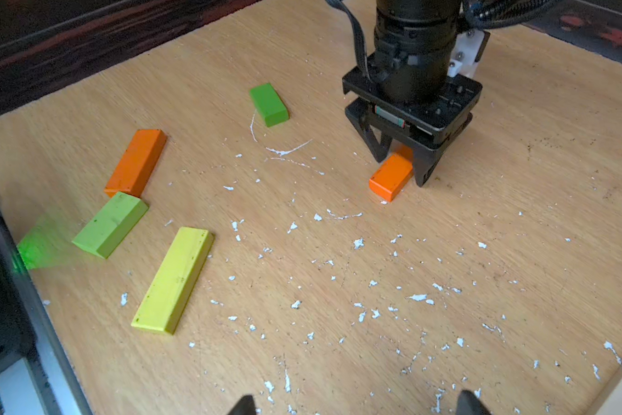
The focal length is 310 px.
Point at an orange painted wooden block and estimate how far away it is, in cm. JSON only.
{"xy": [137, 163], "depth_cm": 33.6}
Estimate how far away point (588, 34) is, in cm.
47.0
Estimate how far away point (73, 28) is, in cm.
46.5
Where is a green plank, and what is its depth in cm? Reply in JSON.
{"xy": [268, 104], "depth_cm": 38.5}
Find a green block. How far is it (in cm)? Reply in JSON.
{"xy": [112, 222], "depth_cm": 29.7}
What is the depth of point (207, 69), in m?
0.448
